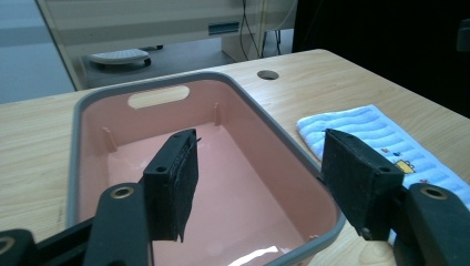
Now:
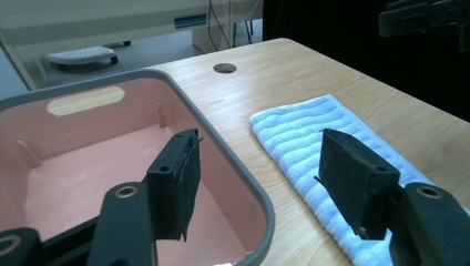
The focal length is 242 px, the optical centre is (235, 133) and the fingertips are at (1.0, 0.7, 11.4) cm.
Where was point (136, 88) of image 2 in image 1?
[200, 88]
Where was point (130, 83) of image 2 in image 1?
[195, 83]
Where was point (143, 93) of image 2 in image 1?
[205, 93]
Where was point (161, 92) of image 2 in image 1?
[221, 93]
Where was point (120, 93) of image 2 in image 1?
[186, 92]
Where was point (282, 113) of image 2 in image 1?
[327, 119]
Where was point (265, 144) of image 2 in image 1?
[313, 146]
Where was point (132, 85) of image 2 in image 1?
[197, 85]
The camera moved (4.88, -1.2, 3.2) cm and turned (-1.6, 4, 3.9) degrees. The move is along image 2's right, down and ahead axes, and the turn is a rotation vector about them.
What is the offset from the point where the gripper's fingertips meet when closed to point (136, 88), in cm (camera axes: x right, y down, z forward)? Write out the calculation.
In image 1: (200, 88)
Lens distortion: small
Corrected for the turn = (200, 88) rotated by (1.6, -4, -3.9) degrees = (179, 83)
Disparity in x = 179 - 136 = 43 px
Pixels from centre = 179 - 235 = -56 px
Depth = (focal length · move right - pixels from centre · move ahead) / disparity = (242 · 4.88 - (-56) · 3.2) / 43 = (1180.96 - (-179.2)) / 43 = 1360.16 / 43 = 31.6 cm
Right of the camera = (x - centre x) · depth / focal length = (136 - 235) · 31.6 / 242 = -12.9 cm
Down from the camera = (y - centre y) · depth / focal length = (88 - 133) · 31.6 / 242 = -5.9 cm
From the fingertips = (right, down, depth) - fingertips = (-12.9, -5.9, 31.6) - (1.0, 0.7, 11.4) = (-13.9, -6.6, 20.2) cm
Would closing now pinch that exact spot? no
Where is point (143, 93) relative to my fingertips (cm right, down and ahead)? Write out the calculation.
In image 1: (205, 93)
Lens distortion: small
Corrected for the turn = (205, 93) rotated by (1.6, -4, -3.9) degrees = (185, 88)
Disparity in x = 185 - 143 = 42 px
Pixels from centre = 185 - 235 = -50 px
Depth = (focal length · move right - pixels from centre · move ahead) / disparity = (242 · 4.88 - (-50) · 3.2) / 42 = (1180.96 - (-160)) / 42 = 1340.96 / 42 = 31.9 cm
Right of the camera = (x - centre x) · depth / focal length = (143 - 235) · 31.9 / 242 = -12.1 cm
Down from the camera = (y - centre y) · depth / focal length = (93 - 133) · 31.9 / 242 = -5.3 cm
From the fingertips = (right, down, depth) - fingertips = (-12.1, -5.3, 31.9) - (1.0, 0.7, 11.4) = (-13.1, -6.0, 20.5) cm
Would closing now pinch that exact spot? no
